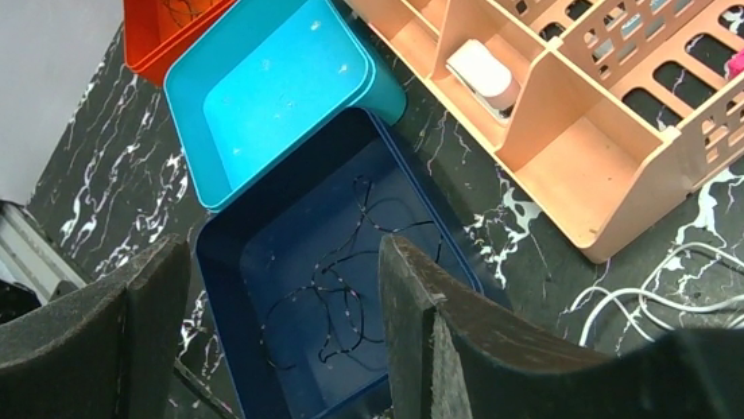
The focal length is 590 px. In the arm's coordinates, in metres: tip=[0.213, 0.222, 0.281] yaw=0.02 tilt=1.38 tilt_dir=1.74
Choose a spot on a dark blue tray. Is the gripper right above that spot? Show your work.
Dark blue tray: at (307, 398)
Where the gripper would land: (559, 366)
Offset right in the image ≈ -0.179 m
Offset up in the image ≈ -0.006 m
Image right, in the arm's axes = (cos(yaw), sin(yaw)) = (cos(0.02), sin(0.02)) = (1.000, 0.020)
Image up, in the arm's axes = (-sin(yaw), cos(yaw)) = (-0.020, 1.000)
Move = offset right × image right + offset up × image up = -0.179 × (1.000, 0.020) + (-0.006) × (-0.020, 1.000) = (-0.179, -0.010) m
Goal = tip + move = (0.213, 0.222) + (-0.179, -0.010) = (0.034, 0.212) m
Distance to move = √((-0.179)² + (-0.010)²) = 0.179 m
Lined up (within 0.02 m)? 0.179 ≥ 0.02, so no
